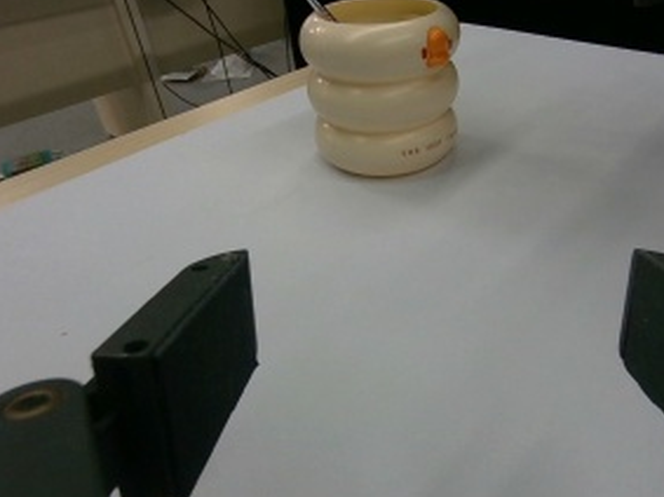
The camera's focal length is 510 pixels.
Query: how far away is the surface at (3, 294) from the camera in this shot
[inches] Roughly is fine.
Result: 11 in
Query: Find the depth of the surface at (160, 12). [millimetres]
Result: 1432 mm
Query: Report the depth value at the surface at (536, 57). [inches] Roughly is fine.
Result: 20 in
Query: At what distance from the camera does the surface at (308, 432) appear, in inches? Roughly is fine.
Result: 8 in
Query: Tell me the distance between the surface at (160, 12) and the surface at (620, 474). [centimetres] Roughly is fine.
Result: 156 cm
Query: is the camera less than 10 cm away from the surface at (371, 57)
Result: no
